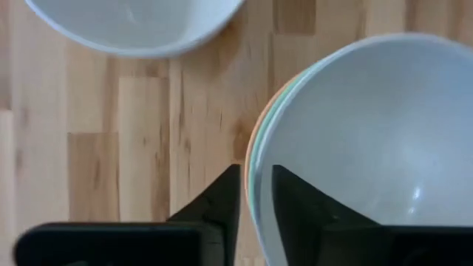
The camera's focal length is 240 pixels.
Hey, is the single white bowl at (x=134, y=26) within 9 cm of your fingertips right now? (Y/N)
N
